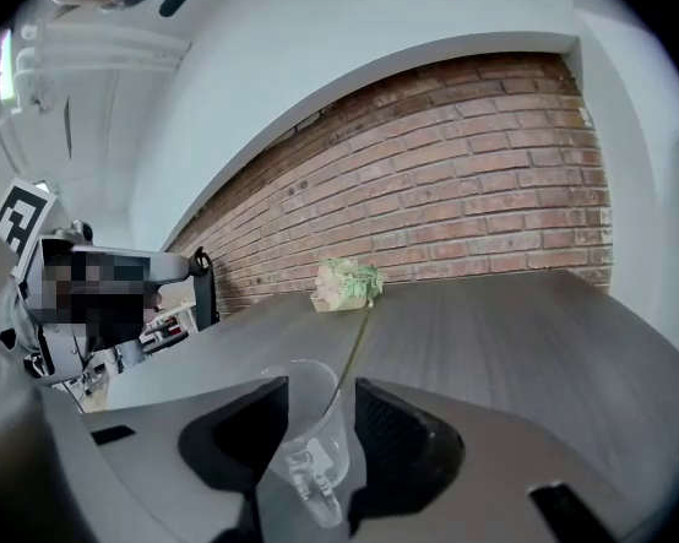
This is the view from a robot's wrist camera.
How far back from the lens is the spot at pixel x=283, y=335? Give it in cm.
42.4
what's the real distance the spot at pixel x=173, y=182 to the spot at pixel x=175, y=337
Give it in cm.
110.4
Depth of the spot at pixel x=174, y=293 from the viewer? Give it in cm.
193.0
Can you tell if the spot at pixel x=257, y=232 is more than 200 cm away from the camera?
No.
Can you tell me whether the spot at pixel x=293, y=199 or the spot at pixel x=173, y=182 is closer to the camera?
spot at pixel x=293, y=199
